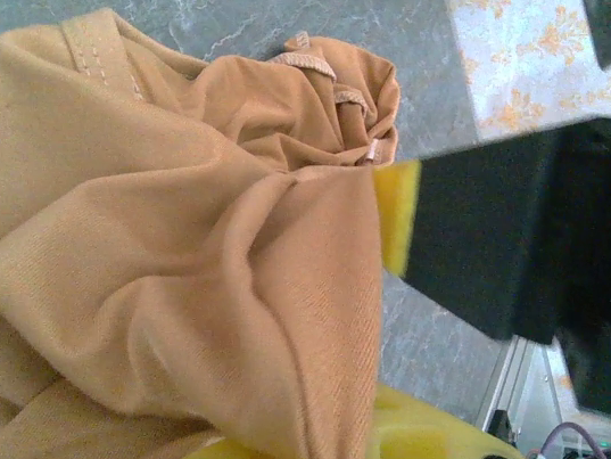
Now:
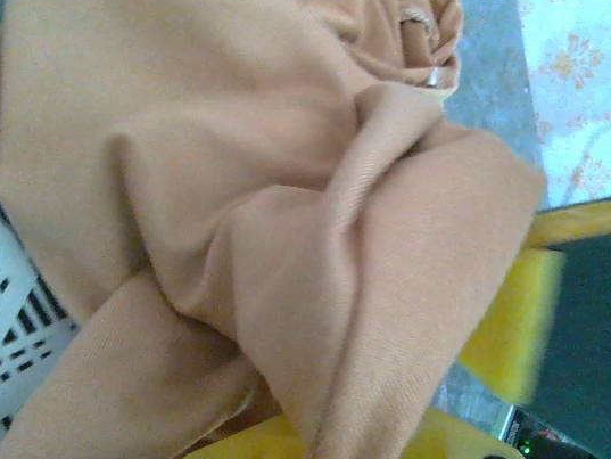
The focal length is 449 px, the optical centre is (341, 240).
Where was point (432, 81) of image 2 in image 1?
[371, 155]
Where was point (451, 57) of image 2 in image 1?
[389, 130]
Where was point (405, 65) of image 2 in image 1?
[343, 146]
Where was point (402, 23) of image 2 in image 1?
[339, 106]
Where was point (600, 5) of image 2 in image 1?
[537, 64]
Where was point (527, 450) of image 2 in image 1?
out of view
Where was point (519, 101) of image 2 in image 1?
hidden
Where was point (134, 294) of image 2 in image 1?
[64, 408]
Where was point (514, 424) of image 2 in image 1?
out of view
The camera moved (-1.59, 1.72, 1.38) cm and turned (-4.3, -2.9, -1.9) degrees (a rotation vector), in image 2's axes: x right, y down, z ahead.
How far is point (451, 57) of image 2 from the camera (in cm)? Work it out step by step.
Same point in image 1: (389, 130)
Lens distortion: small
Corrected for the turn = (389, 130) rotated by (4.3, 2.9, 1.9) degrees = (418, 95)
Shift in y = 95 − 57 = 38 px
Pixels from centre = 95 − 240 = -145 px
Depth = (focal length × move down − pixels from centre × move ahead) / shift = (449 × 1.72 − (-145) × 1.38) / 38 = (772.28 − (-200.1)) / 38 = 972.38 / 38 = 25.6 cm
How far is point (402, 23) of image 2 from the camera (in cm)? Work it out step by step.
Same point in image 1: (339, 106)
Lens distortion: small
Corrected for the turn = (339, 106) rotated by (4.3, 2.9, 1.9) degrees = (367, 69)
Shift in y = 69 − 23 = 46 px
Pixels from centre = 69 − 240 = -171 px
Depth = (focal length × move down − pixels from centre × move ahead) / shift = (449 × 1.72 − (-171) × 1.38) / 46 = (772.28 − (-235.98)) / 46 = 1008.26 / 46 = 21.9 cm
